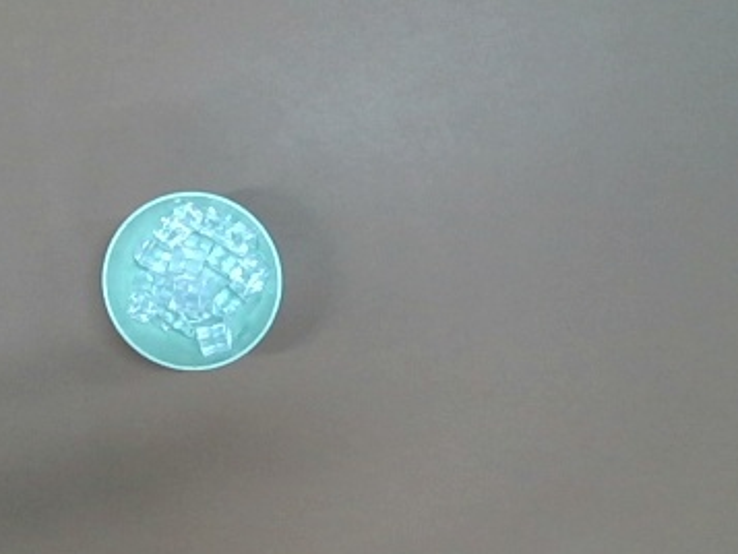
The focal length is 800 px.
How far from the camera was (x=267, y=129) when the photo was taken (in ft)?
2.061

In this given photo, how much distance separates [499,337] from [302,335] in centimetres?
15.9

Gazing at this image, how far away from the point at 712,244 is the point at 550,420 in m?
0.190

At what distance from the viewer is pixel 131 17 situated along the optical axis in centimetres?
60.7

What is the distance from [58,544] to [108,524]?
47 millimetres

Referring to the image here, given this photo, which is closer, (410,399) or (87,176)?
(87,176)

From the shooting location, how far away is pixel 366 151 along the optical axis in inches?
25.12

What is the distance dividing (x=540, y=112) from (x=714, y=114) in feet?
0.450

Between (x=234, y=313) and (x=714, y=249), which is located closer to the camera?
(x=234, y=313)

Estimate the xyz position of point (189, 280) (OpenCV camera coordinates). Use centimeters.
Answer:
(-13.9, 0.2, 60.5)

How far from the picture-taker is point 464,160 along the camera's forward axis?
25.46 inches

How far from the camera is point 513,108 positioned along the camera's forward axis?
2.121 ft

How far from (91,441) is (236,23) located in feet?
1.168

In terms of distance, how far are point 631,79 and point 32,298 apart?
50.6 centimetres

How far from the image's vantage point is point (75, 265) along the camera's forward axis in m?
0.622

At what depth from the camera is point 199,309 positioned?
1.995 ft

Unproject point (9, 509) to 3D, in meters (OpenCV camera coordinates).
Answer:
(-0.302, 0.196, 0.636)

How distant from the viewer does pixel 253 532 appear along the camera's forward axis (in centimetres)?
66.0

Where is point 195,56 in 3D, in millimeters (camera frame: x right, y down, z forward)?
(-136, -172, 616)

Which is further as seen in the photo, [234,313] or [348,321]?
[348,321]

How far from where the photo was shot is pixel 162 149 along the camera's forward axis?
0.621m
